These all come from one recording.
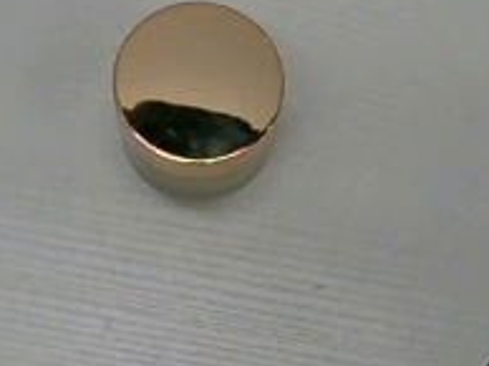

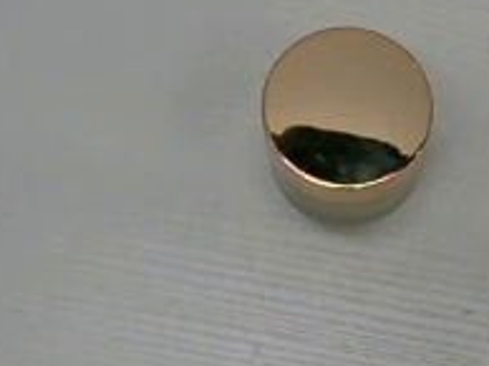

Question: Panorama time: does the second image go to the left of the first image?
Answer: Yes

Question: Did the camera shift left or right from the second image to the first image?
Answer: Right

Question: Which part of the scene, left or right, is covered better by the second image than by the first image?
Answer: Left

